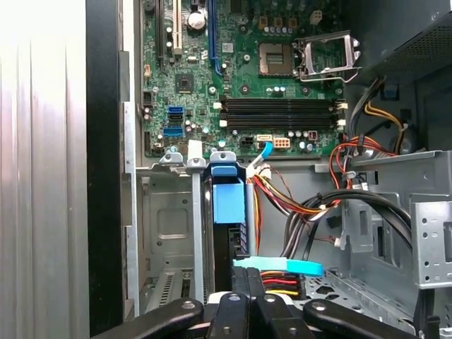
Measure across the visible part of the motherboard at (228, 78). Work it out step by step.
True span ~ 23.6 cm
Edges: (143, 78), (340, 79)
Span in the image = sqrt((340 - 143)**2 + (79 - 78)**2) = 197 px
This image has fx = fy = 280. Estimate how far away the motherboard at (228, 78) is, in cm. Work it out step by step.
Depth = focal length * true span / span in the image = 280 * 23.6 / 197 = 33.5 cm
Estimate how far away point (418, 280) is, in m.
0.197
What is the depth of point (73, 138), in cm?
33.5
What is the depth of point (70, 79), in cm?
33.7
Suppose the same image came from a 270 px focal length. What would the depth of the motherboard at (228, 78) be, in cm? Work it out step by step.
Depth = focal length * true span / span in the image = 270 * 23.6 / 197 = 32.3 cm
